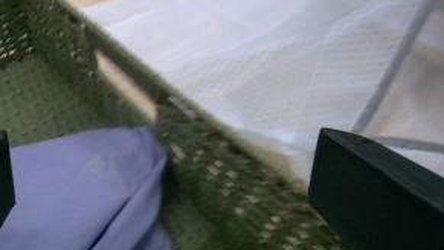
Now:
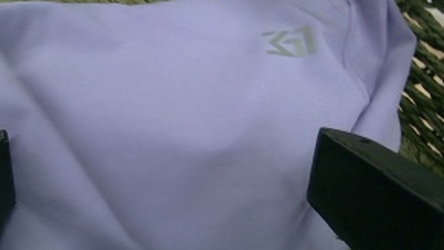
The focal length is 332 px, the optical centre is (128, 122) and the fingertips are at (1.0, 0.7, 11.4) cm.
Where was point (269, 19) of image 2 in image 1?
[92, 150]
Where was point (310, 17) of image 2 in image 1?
[111, 148]
